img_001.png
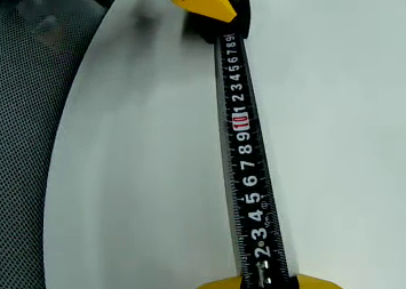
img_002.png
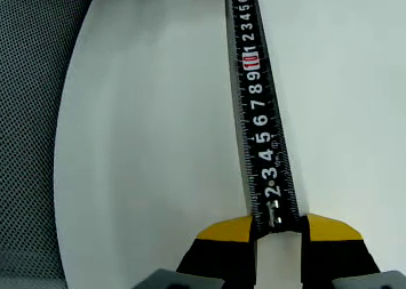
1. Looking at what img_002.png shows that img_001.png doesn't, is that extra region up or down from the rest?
down
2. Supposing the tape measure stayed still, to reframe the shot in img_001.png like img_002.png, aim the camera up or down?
down
